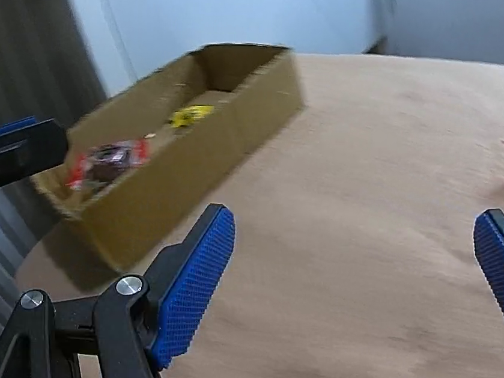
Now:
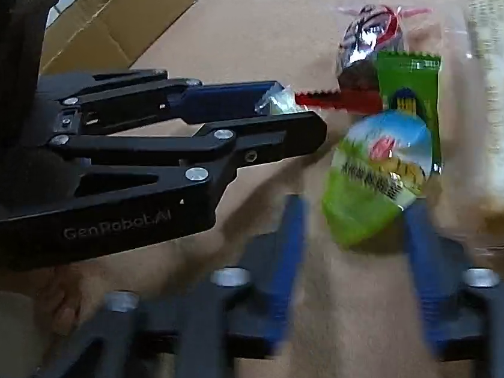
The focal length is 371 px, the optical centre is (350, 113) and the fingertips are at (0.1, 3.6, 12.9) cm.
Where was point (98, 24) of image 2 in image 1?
[225, 113]
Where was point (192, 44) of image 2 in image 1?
[335, 156]
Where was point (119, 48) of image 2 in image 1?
[234, 139]
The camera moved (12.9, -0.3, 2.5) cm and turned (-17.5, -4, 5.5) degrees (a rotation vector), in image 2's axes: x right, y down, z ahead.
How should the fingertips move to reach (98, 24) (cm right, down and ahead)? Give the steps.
Match in image 1: (225, 113)
Lens distortion: too large to triangulate
Estimated depth ≈ 25.1 cm
Right of the camera ≈ -21.0 cm
Down from the camera ≈ -7.4 cm
Offset = (right, down, depth) − fingertips = (-21.0, -7.4, 25.1) − (0.1, 3.6, 12.9) = (-21.1, -11.0, 12.2) cm
Between the fingers? no
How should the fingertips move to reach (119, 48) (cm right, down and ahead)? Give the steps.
Match in image 1: (234, 139)
Lens distortion: too large to triangulate
Estimated depth ≈ 27.5 cm
Right of the camera ≈ -20.2 cm
Down from the camera ≈ -5.7 cm
Offset = (right, down, depth) − fingertips = (-20.2, -5.7, 27.5) − (0.1, 3.6, 12.9) = (-20.3, -9.3, 14.6) cm
Between the fingers? no
